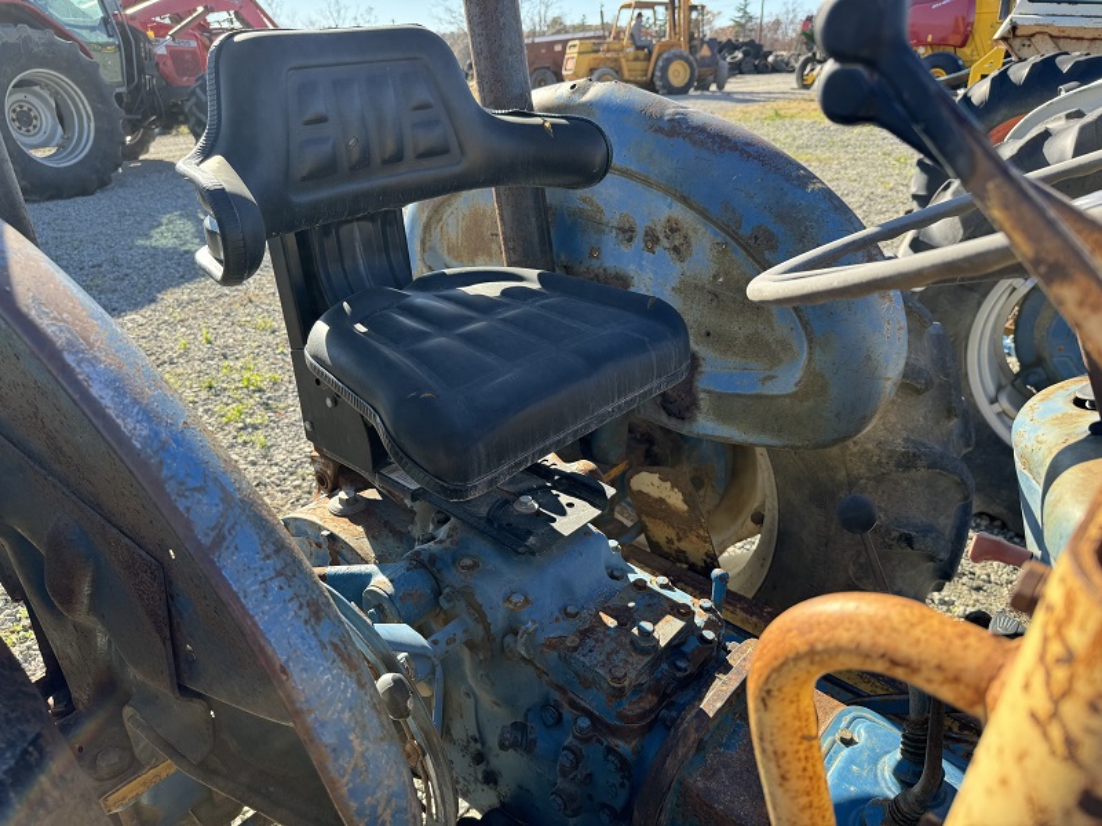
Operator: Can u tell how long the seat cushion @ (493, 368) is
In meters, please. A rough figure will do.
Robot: 0.4 m
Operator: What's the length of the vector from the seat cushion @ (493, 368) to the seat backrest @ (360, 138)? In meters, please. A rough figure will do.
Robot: 0.4 m
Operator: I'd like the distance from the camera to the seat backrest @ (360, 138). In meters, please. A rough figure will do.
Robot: 1.7 m
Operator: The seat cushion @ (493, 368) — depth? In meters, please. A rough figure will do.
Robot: 1.5 m
